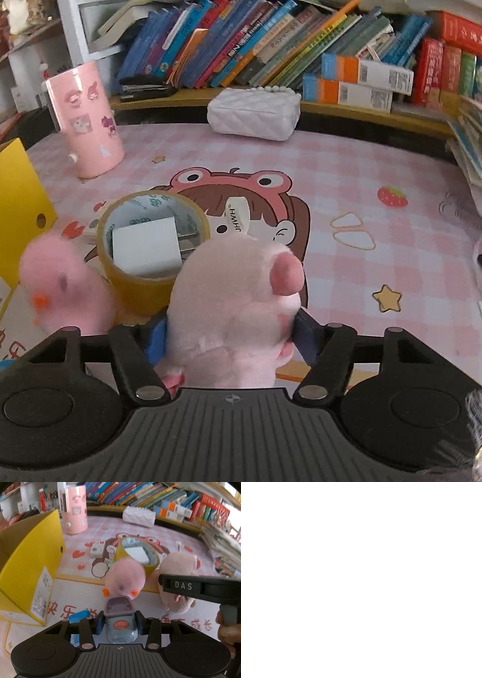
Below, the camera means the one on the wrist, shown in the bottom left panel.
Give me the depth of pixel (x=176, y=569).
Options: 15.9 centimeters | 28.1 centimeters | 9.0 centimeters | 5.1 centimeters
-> 15.9 centimeters
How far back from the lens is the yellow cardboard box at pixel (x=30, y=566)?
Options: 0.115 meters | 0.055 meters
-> 0.115 meters
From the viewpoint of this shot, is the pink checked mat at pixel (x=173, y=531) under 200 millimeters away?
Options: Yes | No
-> No
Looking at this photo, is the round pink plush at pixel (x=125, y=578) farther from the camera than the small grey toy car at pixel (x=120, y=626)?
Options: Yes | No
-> Yes
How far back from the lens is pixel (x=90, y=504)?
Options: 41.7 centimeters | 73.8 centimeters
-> 41.7 centimeters
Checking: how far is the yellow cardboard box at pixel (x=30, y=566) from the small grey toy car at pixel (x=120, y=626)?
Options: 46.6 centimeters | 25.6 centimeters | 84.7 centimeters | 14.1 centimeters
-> 14.1 centimeters
